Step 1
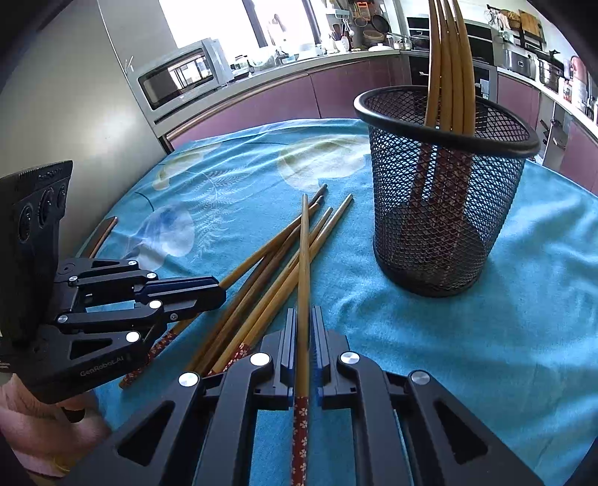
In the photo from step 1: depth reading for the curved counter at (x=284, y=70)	73 cm
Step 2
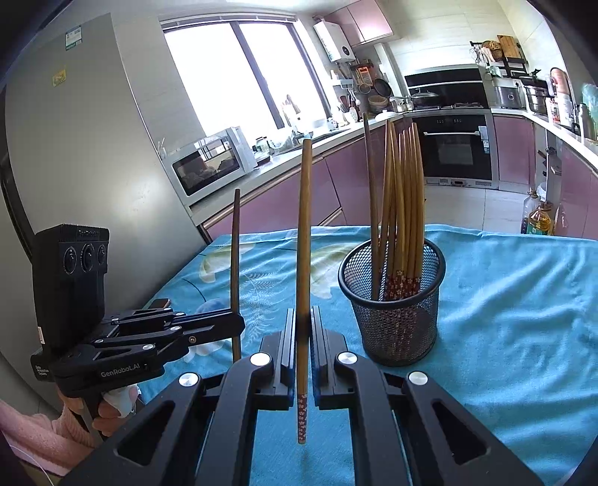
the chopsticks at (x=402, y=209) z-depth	18 cm
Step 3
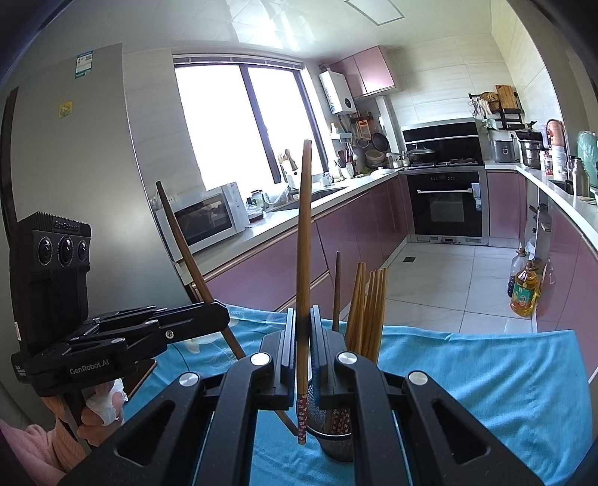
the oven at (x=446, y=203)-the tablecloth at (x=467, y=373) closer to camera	The tablecloth
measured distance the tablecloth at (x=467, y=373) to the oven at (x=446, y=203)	213 cm
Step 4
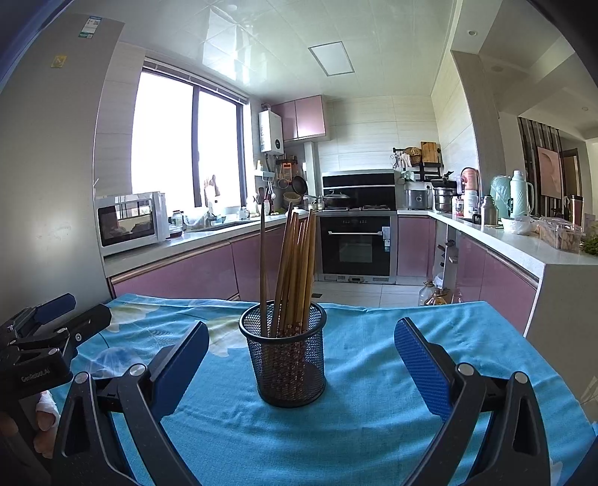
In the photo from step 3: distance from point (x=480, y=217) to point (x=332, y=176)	157 cm
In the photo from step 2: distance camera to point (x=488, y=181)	155 cm
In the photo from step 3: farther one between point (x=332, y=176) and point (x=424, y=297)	Point (x=332, y=176)
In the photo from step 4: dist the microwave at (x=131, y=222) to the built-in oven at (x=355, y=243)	207 cm
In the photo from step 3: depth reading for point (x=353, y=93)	215 cm
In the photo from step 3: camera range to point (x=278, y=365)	8 cm
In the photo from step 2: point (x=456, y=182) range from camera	184 cm
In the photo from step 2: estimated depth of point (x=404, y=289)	19 cm
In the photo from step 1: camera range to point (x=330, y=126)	28 cm
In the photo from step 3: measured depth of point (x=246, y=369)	7 cm
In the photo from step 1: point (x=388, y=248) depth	13 cm
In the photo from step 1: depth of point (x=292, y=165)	25 cm
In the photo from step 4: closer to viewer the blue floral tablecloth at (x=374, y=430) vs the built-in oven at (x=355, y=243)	The blue floral tablecloth
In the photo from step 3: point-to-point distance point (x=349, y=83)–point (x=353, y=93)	15 cm
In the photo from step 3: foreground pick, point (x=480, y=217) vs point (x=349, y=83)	Point (x=480, y=217)
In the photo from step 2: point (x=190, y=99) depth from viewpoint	107 cm
